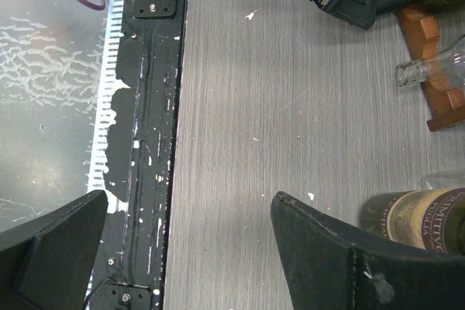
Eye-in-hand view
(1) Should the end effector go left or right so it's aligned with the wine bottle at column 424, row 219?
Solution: right
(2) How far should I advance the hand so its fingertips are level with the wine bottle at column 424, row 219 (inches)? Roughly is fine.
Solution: roughly 1 in
